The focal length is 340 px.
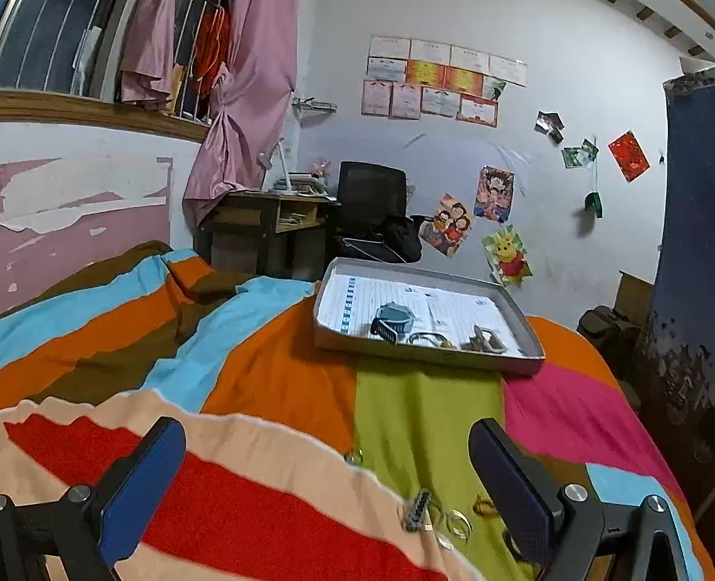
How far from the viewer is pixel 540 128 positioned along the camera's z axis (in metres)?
1.968

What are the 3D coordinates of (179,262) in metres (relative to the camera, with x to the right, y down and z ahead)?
(-0.564, -0.101, 0.986)

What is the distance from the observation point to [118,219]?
87.7 centimetres

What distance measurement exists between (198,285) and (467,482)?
81.5 cm

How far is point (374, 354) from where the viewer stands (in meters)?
0.451

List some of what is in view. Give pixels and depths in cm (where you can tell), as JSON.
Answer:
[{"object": "grey tray", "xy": [521, 367], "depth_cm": 44.8}, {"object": "small ring", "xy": [354, 457]}, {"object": "dark hair clip", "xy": [416, 511], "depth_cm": 27.7}, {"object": "blue watch", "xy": [391, 321], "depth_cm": 45.2}]

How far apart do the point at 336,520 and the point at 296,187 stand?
1.884 m

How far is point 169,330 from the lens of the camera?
0.666m

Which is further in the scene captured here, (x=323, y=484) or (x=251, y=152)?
(x=251, y=152)

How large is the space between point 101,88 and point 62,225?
0.429 m

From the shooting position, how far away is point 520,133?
2.010 metres

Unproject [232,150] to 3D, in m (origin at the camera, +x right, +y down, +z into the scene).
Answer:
(-0.536, -0.632, 1.357)

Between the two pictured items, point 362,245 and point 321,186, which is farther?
point 321,186

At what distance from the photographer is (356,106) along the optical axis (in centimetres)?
217.5

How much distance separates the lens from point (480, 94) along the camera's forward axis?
199.9cm

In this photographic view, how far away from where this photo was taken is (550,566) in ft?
0.137

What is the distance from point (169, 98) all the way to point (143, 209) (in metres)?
0.402
